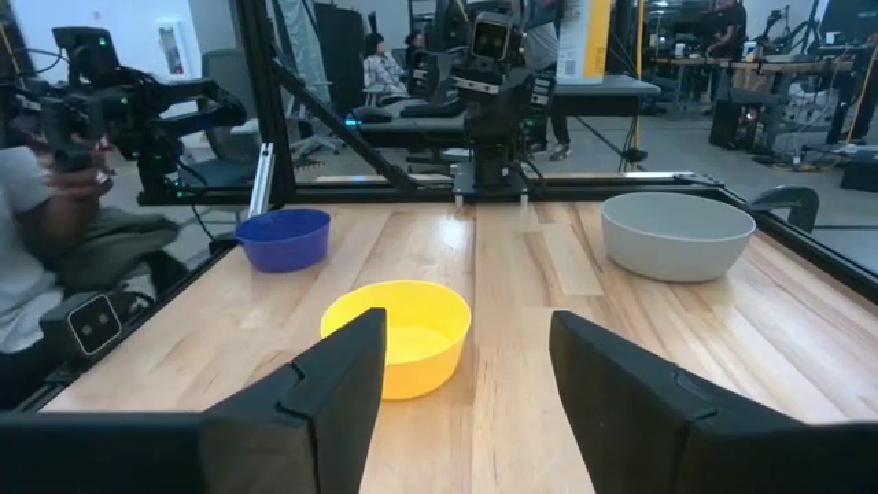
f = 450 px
* **fingers closest to the grey bowl at pixel <650, 246> or the yellow bowl at pixel <428, 310>:** yellow bowl
